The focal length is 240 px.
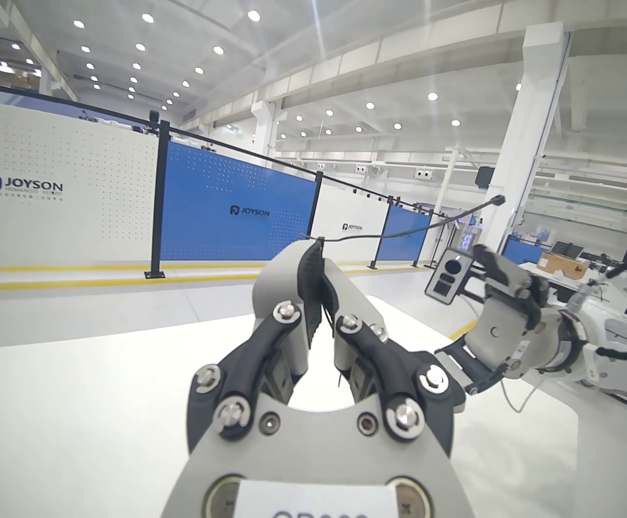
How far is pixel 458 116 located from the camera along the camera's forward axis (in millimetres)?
4897

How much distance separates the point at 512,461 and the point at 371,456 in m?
0.446

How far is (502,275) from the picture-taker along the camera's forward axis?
0.181 metres

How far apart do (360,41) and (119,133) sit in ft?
15.861

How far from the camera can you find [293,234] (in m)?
2.520

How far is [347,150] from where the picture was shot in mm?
5873

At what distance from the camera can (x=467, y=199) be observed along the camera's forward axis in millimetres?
4981

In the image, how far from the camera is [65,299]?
135.1cm

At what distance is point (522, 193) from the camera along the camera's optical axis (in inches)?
149.92

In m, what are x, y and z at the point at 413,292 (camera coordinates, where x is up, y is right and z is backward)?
(-0.412, 1.187, -2.913)

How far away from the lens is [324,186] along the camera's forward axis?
2577 millimetres

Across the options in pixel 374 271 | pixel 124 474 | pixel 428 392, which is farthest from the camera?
pixel 374 271

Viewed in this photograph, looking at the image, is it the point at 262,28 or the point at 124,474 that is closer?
the point at 124,474

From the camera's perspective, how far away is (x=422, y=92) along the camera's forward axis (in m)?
4.780

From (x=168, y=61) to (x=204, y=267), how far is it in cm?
516.0

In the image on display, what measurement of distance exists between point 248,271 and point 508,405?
2305 millimetres

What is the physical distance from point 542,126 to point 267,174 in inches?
183.27

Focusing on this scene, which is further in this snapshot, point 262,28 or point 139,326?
point 262,28

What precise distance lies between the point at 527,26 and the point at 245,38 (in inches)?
191.16

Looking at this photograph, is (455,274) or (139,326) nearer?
(455,274)

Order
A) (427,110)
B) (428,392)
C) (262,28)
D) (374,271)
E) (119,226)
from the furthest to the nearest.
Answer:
(427,110), (262,28), (374,271), (119,226), (428,392)

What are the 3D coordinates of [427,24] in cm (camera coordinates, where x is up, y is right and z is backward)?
(426.1, 198.0, -393.0)

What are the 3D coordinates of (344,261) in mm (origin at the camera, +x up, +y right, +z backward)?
(-37, 363, -3285)
